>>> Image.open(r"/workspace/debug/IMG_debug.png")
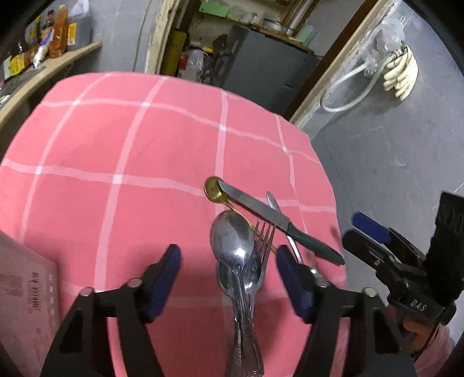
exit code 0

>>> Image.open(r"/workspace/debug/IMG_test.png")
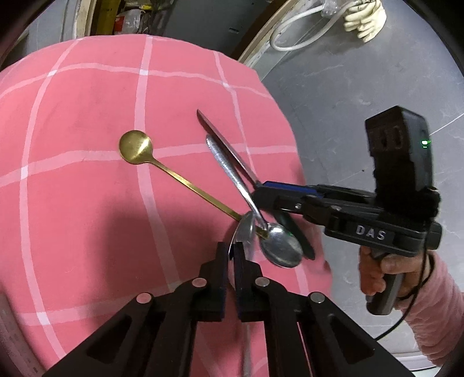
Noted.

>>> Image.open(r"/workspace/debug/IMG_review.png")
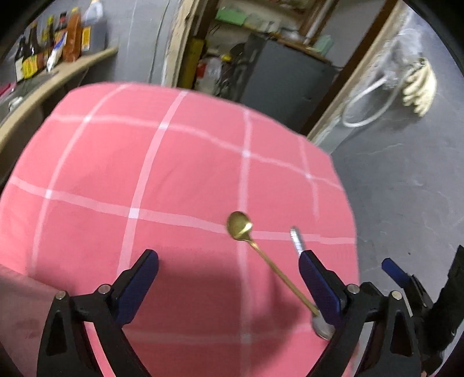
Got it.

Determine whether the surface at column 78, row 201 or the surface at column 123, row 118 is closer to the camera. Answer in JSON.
{"value": "surface at column 78, row 201"}

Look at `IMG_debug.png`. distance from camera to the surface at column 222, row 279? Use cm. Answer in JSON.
{"value_cm": 14.0}

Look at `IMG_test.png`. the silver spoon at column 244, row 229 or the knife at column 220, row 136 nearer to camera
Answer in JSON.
{"value": "silver spoon"}

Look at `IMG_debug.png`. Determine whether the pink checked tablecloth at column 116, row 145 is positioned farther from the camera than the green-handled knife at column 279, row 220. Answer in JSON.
{"value": false}

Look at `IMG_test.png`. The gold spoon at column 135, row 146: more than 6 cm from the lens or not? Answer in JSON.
{"value": true}

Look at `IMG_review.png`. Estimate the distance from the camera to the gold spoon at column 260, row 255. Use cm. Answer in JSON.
{"value_cm": 16.4}

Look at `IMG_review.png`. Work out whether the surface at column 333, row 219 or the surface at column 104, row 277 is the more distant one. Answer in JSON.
{"value": "surface at column 333, row 219"}

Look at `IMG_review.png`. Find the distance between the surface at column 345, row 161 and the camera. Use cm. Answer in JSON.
{"value_cm": 68.4}

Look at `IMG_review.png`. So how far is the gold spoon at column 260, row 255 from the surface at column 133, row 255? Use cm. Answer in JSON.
{"value_cm": 11.5}

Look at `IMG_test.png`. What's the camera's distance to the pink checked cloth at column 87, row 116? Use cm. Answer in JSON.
{"value_cm": 9.6}

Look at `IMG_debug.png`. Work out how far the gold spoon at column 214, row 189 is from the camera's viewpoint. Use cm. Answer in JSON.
{"value_cm": 17.9}

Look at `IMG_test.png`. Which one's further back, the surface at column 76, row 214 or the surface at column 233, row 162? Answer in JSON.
{"value": "surface at column 233, row 162"}

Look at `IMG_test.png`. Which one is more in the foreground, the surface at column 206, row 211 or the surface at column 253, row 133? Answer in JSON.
{"value": "surface at column 206, row 211"}

